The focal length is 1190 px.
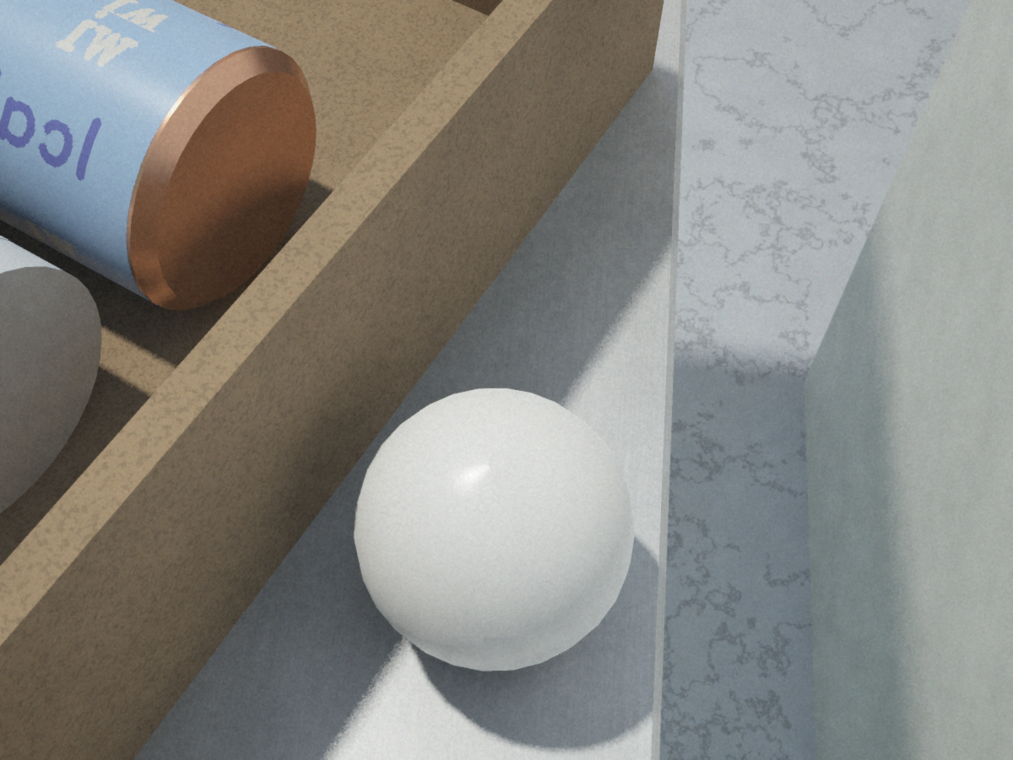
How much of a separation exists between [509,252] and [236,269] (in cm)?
7.0

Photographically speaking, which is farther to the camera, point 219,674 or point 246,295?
point 219,674

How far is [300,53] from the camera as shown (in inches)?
13.74

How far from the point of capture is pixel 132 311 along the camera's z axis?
300mm

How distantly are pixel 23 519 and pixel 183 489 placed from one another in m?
0.080

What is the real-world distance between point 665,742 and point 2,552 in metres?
0.914

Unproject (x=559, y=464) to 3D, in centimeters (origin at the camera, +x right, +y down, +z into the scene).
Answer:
(1.0, 1.6, 22.1)

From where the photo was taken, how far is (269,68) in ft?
0.873

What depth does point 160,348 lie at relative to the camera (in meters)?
0.294

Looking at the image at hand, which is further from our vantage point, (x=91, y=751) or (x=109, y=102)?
(x=109, y=102)

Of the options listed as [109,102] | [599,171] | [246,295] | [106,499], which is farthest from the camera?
[599,171]

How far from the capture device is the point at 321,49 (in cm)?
35.0

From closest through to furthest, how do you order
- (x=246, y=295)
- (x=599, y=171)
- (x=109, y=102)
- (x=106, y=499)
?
(x=106, y=499)
(x=246, y=295)
(x=109, y=102)
(x=599, y=171)

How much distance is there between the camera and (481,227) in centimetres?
28.4

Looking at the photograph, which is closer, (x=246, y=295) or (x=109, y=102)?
(x=246, y=295)

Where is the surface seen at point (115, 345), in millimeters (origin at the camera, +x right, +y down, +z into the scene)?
(-97, -8, 294)

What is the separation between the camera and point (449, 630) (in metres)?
0.220

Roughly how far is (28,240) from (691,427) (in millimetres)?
1012

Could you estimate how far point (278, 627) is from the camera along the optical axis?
26.0 cm

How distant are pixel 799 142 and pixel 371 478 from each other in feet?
4.433

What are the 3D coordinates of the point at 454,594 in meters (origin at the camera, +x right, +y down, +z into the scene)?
(-0.009, 0.039, 0.216)

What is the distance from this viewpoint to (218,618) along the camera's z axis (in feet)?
0.821

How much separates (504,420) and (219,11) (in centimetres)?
19.8
